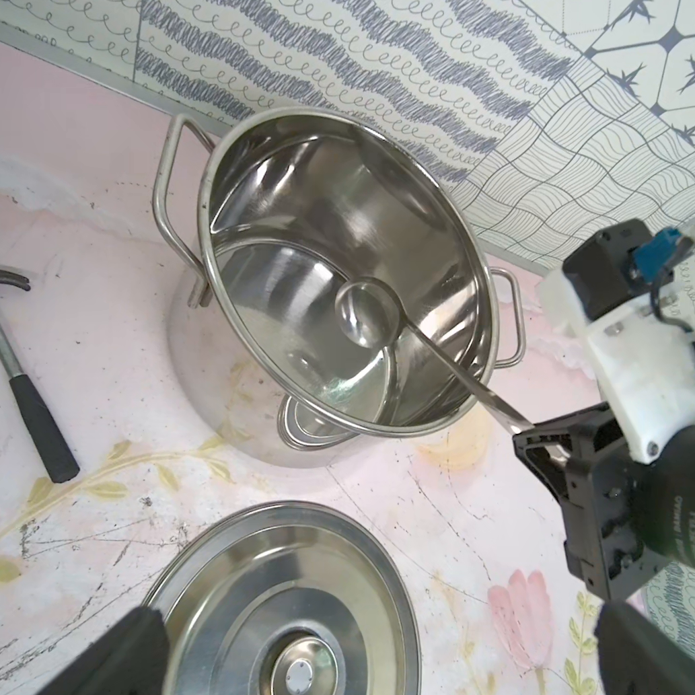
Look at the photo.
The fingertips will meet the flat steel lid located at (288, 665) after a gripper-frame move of 75 millimeters left, 276 millimeters down and 166 millimeters forward.
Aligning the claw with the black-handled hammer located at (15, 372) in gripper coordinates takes 273 millimeters left and 64 millimeters down.
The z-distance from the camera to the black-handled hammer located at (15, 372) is 339 millimeters.
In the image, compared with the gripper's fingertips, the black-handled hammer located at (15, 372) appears higher.
